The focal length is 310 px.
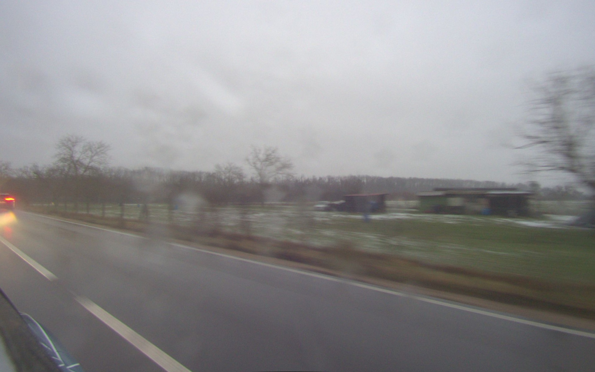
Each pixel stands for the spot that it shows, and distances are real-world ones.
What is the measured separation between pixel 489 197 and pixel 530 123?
51.1 ft

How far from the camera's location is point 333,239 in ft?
53.3

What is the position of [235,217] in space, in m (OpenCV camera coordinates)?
(-2.64, 1.46, 14.14)

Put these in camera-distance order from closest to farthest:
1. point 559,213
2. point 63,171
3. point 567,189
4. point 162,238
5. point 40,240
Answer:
point 40,240, point 162,238, point 567,189, point 559,213, point 63,171

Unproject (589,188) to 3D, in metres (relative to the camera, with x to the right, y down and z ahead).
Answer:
(16.78, 0.20, 17.51)

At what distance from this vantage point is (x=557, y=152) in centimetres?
1874

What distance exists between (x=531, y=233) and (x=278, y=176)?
128ft

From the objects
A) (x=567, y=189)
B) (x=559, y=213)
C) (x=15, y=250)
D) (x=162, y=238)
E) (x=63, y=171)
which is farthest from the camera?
(x=63, y=171)

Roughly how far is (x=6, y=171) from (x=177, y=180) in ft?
130

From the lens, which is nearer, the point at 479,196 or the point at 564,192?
the point at 564,192

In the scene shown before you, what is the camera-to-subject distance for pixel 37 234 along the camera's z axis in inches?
459

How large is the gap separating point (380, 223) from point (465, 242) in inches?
420

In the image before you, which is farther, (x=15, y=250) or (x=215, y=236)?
(x=215, y=236)

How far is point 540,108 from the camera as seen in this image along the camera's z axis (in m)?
18.9

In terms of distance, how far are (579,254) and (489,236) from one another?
6.07m

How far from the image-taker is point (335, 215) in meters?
36.7

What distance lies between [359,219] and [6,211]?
30.7 metres

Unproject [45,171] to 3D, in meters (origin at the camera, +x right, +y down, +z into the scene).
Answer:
(-43.12, -2.32, 53.79)

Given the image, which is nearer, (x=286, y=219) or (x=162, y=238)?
(x=162, y=238)

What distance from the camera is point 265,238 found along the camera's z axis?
1672 cm

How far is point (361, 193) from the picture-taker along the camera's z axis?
43233 millimetres

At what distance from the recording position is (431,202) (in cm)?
3625

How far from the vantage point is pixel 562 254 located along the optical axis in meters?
12.3
